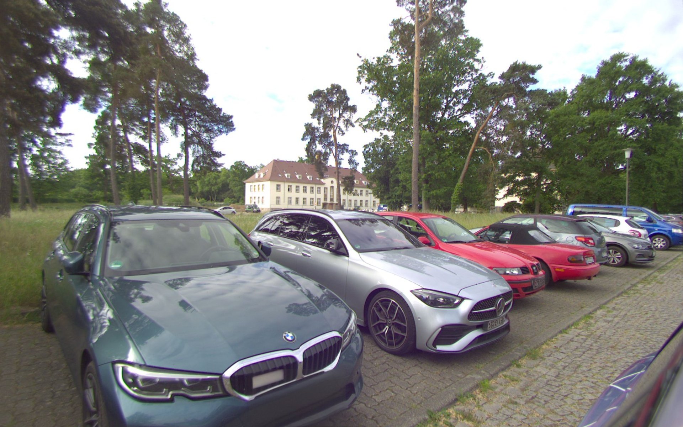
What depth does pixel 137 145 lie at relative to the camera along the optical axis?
46586mm

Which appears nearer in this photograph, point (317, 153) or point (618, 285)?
point (618, 285)

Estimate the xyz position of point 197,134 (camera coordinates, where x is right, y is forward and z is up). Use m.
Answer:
(-18.30, 46.25, 9.46)

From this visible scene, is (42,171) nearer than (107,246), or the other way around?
(107,246)

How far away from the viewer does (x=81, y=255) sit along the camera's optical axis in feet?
9.09

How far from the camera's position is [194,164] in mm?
46679

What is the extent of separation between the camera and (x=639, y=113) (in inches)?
2404

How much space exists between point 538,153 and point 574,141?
491 centimetres

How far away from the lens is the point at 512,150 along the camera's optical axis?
4561 cm

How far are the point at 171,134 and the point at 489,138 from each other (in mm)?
41712

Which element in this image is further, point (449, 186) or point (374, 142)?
point (374, 142)

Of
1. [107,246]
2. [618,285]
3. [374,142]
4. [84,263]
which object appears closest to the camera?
[84,263]

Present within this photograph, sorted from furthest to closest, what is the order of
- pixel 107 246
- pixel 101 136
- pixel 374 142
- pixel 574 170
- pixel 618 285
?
pixel 374 142
pixel 574 170
pixel 101 136
pixel 618 285
pixel 107 246

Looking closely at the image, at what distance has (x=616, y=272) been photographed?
9126 millimetres

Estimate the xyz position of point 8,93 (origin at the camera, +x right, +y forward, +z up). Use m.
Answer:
(-5.54, 5.95, 1.88)

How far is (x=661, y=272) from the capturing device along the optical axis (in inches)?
367

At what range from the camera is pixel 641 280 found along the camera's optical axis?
26.9 feet

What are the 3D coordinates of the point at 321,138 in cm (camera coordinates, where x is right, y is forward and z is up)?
(-260, 5945, 1150)

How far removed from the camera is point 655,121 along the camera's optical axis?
178 feet

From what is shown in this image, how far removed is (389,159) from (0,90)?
250 feet

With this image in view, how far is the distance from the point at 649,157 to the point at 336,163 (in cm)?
4644

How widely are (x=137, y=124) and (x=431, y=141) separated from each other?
40705 mm

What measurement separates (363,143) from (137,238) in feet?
248
